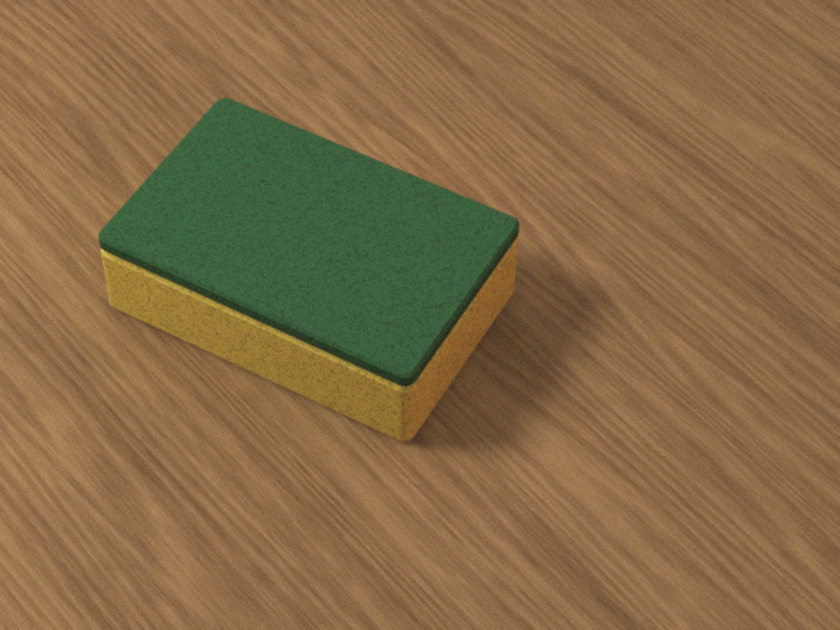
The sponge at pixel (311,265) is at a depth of fifty-nine centimetres.
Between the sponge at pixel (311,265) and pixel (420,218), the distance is four centimetres.
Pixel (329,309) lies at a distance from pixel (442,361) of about four centimetres.
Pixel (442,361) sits fifty-nine centimetres from the camera.
